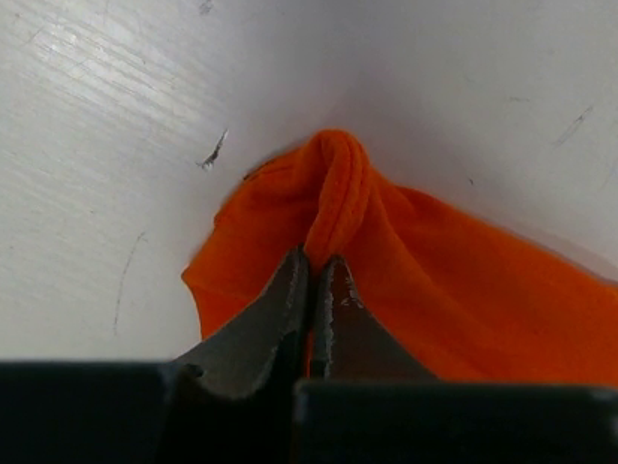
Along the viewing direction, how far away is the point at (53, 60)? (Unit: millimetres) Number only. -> 152
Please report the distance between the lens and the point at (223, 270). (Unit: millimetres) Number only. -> 177
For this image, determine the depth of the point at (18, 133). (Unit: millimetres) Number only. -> 162
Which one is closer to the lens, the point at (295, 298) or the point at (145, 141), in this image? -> point at (295, 298)
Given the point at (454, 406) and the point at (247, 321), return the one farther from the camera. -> point at (247, 321)
